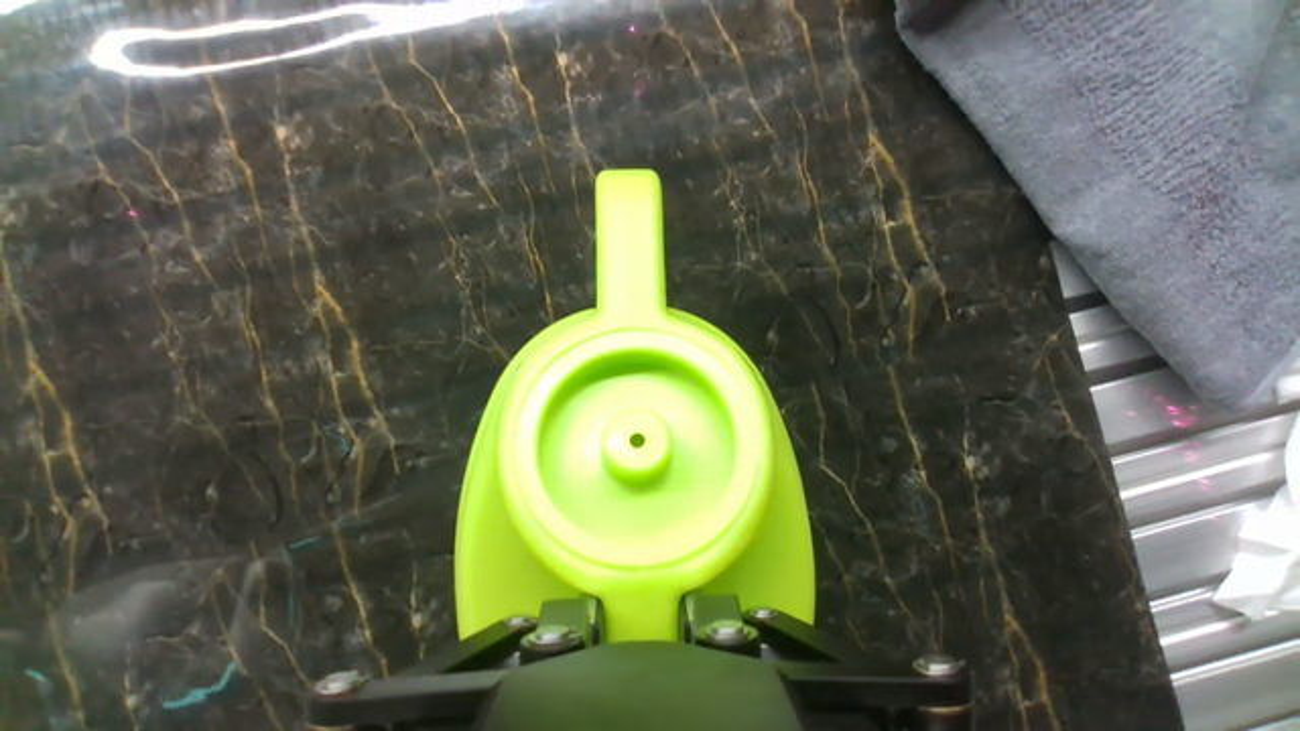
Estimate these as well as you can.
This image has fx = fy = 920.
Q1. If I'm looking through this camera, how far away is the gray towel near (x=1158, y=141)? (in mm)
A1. 466 mm

